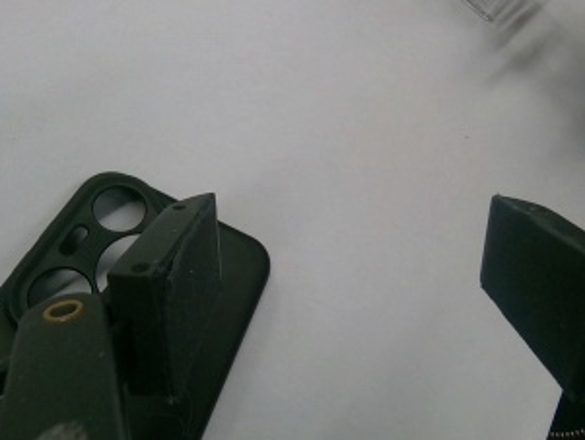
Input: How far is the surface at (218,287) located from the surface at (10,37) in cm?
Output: 16.2 centimeters
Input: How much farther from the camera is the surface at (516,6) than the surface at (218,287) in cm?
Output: 24.7 centimeters
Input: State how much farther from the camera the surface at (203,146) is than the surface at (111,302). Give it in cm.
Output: 12.0 centimeters
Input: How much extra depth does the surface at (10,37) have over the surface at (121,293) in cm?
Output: 11.5 centimeters
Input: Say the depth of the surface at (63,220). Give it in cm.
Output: 14.7 centimeters
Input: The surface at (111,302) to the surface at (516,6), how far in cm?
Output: 41.0 centimeters
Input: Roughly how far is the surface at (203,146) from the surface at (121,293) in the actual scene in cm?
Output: 13.1 centimeters
